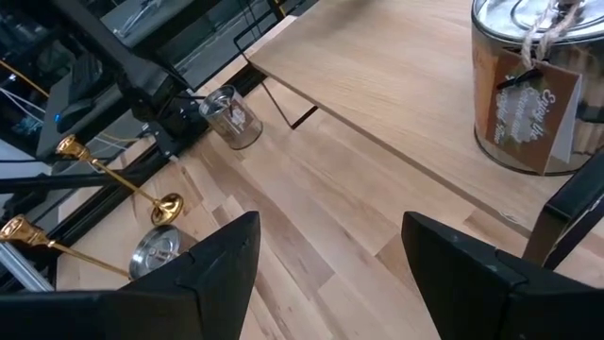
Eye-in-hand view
If we only count the gripper's forward direction, how far is the tag located at (x=533, y=105) from the fingertips?

3.4 centimeters

How far must the end effector travel sideways and vertically to aim directly at the silver tin can located at (x=166, y=241)?

left 18.3 centimeters, down 15.4 centimeters

Before grasping the tag located at (x=533, y=105), what lateral and vertical alignment move is needed?

right 8.5 centimeters, up 3.7 centimeters

How far does the hand have to reach forward to get level with the silver tin can located at (x=166, y=241)?

21.9 centimeters

